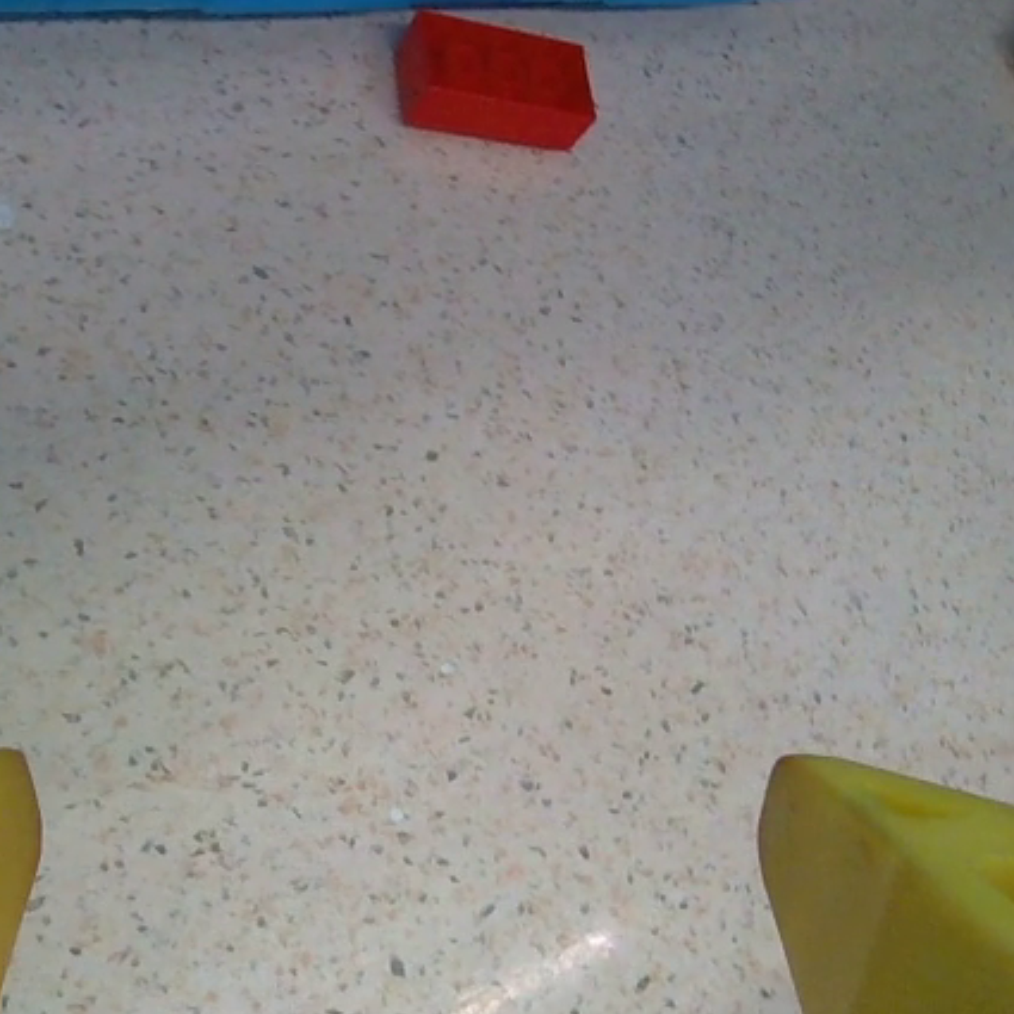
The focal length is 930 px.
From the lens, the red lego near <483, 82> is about 12 in away.
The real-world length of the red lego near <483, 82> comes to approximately 3 in.
